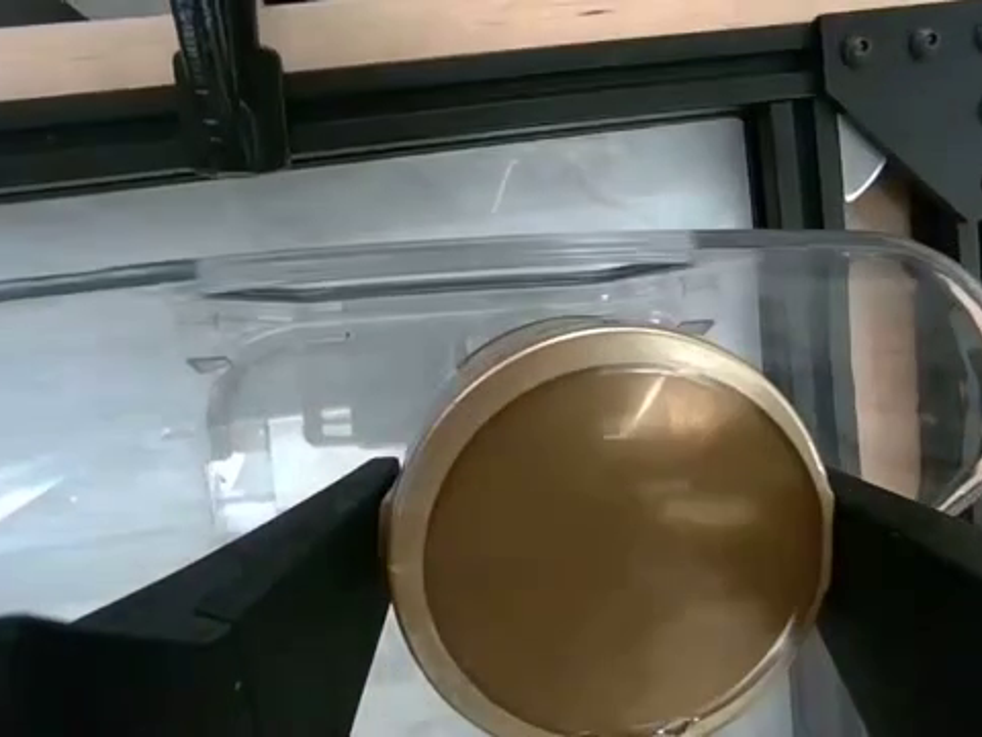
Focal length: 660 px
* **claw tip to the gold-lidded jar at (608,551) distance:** 2.6 cm.
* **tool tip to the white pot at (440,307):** No white pot in view.
